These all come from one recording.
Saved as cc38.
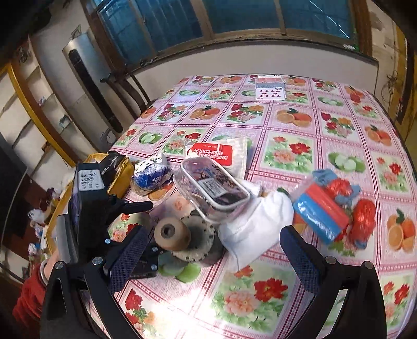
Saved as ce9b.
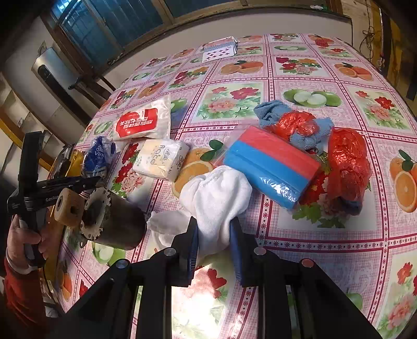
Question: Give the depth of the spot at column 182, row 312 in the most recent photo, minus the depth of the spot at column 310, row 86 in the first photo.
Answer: -29.8 centimeters

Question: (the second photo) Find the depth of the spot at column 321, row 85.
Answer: 17.6 centimeters

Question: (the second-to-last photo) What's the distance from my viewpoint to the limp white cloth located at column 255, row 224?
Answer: 19.7 centimeters

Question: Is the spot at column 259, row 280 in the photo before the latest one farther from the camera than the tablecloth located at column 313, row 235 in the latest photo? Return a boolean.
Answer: true

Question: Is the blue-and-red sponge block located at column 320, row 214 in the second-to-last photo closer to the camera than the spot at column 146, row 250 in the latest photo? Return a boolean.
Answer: false

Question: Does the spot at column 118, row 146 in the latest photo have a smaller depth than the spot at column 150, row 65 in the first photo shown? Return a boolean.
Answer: true

